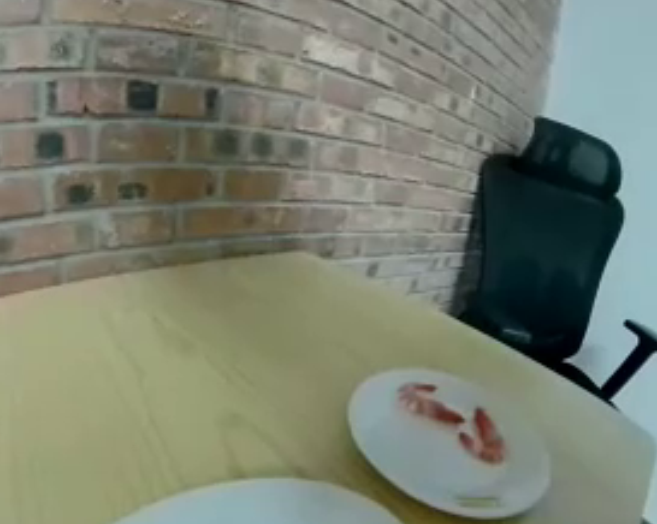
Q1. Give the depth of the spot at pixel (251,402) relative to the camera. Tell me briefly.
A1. About 10.0 inches.

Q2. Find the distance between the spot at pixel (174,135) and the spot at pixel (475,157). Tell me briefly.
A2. It's about 33.3 inches.

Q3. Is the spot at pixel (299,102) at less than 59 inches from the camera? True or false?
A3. true

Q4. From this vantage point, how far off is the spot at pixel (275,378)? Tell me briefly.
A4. About 11.4 inches.

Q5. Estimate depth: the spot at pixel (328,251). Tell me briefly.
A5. Its depth is about 30.5 inches.

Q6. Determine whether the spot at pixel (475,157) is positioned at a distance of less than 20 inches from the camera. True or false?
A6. false

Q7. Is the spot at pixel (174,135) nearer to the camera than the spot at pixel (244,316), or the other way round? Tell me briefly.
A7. That would be the spot at pixel (244,316).

